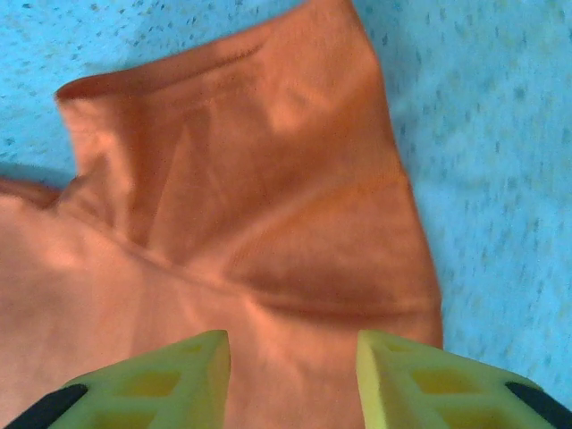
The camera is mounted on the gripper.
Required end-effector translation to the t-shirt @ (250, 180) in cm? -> 1.8 centimetres left, 1.7 centimetres up, 8.2 centimetres forward.
